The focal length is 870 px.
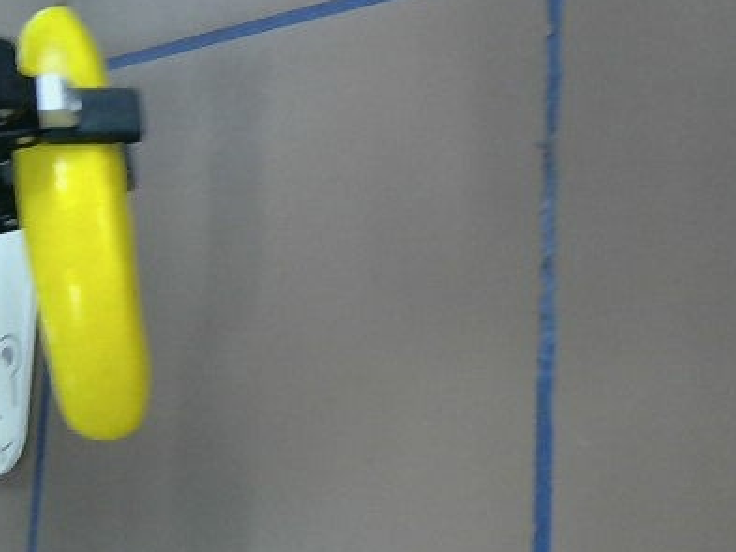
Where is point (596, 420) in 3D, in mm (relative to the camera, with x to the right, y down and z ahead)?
(115, 73, 435)

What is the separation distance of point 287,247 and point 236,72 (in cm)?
13.6

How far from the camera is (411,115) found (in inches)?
20.40

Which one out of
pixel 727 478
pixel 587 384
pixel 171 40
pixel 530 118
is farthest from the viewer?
pixel 171 40

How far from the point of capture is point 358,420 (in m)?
0.509

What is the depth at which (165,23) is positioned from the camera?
644 mm

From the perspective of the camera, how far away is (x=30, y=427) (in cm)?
66.6

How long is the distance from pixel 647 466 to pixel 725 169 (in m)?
0.149

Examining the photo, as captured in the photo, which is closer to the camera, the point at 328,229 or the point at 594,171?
the point at 594,171

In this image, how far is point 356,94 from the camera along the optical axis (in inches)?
21.31

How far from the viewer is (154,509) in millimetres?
586

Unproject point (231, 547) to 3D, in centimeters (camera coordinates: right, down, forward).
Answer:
(-8.7, 17.2, 54.8)

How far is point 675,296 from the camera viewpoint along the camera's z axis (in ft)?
1.387

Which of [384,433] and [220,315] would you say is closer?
[384,433]

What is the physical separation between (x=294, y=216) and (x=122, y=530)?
0.828 feet

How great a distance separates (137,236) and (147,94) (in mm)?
108

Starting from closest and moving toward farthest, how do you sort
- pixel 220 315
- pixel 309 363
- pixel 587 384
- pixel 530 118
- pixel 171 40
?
pixel 587 384
pixel 530 118
pixel 309 363
pixel 220 315
pixel 171 40

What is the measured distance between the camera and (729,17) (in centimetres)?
42.6

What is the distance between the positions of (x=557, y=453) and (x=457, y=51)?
235 millimetres

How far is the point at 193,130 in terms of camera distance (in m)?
0.614

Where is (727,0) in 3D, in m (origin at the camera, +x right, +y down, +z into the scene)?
(0.177, -0.136, 0.428)

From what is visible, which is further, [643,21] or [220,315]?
[220,315]

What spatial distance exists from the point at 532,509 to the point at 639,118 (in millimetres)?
209
